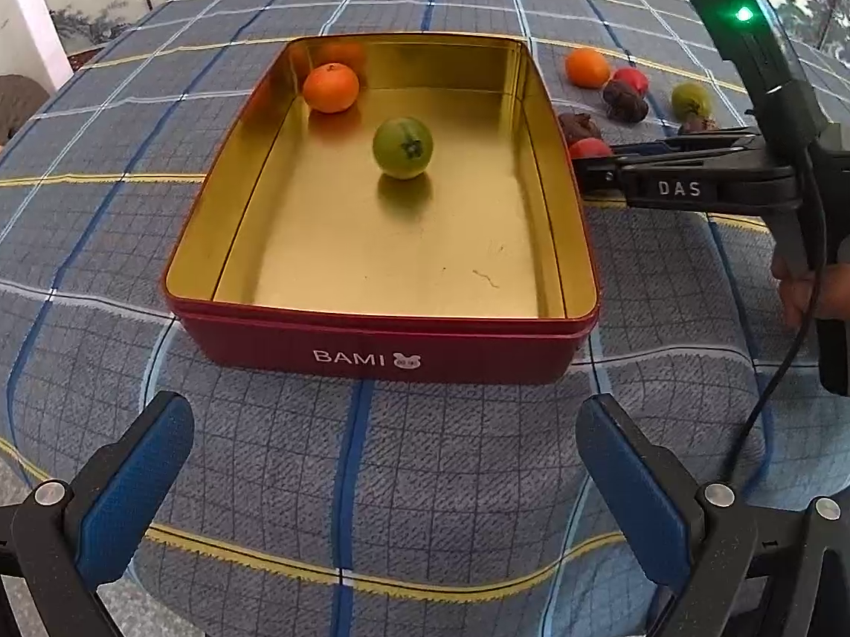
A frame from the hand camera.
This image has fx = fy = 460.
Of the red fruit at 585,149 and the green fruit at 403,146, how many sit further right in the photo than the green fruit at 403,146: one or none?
One.
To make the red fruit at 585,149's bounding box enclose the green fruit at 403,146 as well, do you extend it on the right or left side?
Left.
